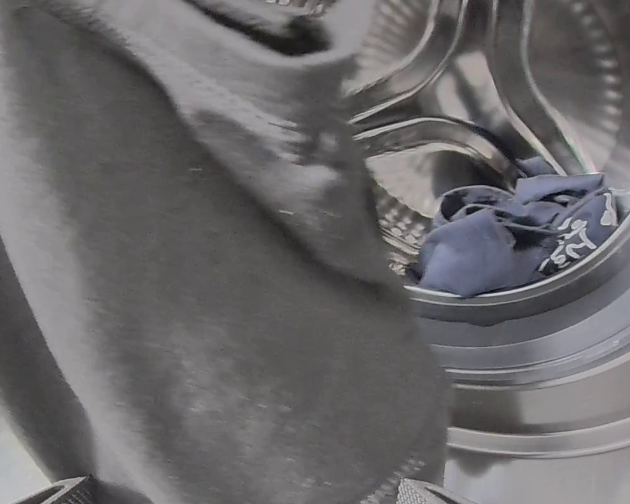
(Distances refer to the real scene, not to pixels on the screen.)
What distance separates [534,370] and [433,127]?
334 mm

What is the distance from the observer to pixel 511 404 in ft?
0.638

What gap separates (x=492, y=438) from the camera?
0.693 ft

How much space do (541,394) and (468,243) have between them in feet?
0.450

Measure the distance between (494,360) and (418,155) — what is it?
33.4 centimetres

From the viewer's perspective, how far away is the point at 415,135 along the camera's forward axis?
44.5cm

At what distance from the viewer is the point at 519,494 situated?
0.698 ft

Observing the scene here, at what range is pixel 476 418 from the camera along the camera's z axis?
215 mm

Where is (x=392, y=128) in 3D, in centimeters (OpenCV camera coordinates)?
(11.0, -17.1, 45.9)

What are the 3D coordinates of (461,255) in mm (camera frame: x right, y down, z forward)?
(128, 0, 287)

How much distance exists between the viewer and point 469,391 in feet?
0.692

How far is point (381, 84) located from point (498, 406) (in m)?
0.401

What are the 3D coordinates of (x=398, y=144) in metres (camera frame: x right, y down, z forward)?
(0.118, -0.151, 0.468)

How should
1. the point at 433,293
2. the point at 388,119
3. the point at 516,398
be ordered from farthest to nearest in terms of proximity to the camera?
the point at 388,119
the point at 433,293
the point at 516,398

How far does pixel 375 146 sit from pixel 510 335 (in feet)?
1.168

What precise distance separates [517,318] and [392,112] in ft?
1.069

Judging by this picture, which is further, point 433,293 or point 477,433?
point 433,293

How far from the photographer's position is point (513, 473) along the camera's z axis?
0.689 ft

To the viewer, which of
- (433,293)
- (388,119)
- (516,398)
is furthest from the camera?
(388,119)

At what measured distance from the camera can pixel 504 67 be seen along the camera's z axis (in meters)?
0.347

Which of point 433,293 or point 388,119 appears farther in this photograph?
point 388,119

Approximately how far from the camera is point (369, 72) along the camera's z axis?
1.452 ft
